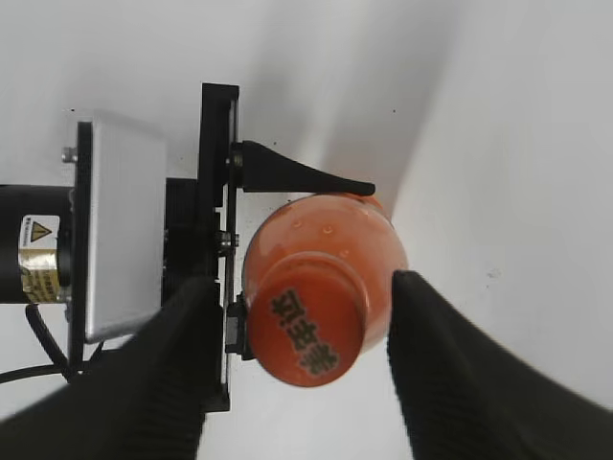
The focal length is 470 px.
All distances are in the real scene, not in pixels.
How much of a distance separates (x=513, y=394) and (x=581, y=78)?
0.323 metres

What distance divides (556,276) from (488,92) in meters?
0.140

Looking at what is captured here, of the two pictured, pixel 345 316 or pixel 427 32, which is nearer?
pixel 345 316

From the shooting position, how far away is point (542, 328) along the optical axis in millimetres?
346

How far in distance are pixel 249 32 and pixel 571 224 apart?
27.2 cm

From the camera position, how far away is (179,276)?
0.715ft

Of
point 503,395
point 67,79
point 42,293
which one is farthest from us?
point 67,79

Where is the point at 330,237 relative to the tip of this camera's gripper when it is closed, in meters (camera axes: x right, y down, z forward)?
(0.009, -0.017, 0.042)

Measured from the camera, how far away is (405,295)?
103 mm

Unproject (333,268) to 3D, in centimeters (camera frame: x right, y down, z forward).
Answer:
(0.6, 1.4, 12.1)

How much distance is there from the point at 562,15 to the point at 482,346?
1.048 feet

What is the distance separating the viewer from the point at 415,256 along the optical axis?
35.3 centimetres

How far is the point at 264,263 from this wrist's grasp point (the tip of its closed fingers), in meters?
0.048

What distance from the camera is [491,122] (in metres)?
0.336

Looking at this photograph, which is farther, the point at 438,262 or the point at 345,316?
the point at 438,262

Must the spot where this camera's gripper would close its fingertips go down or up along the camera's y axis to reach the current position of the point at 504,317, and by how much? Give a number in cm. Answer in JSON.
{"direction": "down", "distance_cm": 5.2}

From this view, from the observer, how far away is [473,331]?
0.090 m

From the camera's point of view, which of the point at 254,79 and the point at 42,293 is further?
the point at 254,79

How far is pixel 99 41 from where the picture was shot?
0.369 meters

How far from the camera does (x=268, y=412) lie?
384 mm

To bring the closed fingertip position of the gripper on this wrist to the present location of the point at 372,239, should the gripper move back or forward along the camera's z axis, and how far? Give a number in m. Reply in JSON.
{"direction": "forward", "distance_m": 0.052}

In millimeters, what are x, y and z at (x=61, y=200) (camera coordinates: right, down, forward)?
(-114, -5, 219)

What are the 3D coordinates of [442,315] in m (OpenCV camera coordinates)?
(0.027, 0.021, 0.094)

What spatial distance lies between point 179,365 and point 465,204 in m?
0.293

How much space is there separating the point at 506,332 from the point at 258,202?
21.0 cm

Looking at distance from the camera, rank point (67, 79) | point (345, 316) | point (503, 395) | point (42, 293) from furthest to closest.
point (67, 79) → point (42, 293) → point (345, 316) → point (503, 395)

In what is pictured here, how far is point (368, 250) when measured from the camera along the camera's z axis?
0.544 feet
